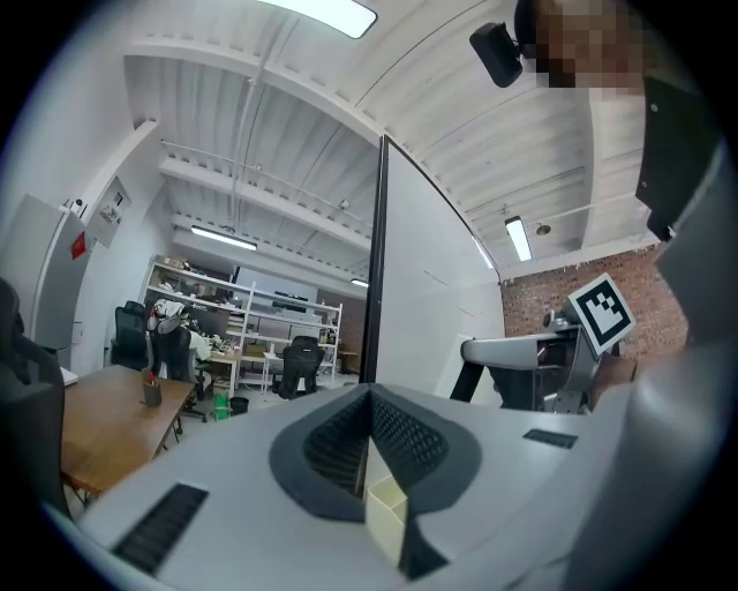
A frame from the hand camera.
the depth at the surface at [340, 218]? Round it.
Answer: 295 cm
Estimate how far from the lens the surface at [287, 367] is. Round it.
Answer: 222 cm
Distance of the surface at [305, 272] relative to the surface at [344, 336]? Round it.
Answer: 316 cm
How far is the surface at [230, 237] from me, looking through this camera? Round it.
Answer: 274 cm
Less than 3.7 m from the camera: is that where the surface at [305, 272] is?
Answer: No
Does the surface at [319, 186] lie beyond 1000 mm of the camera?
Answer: Yes
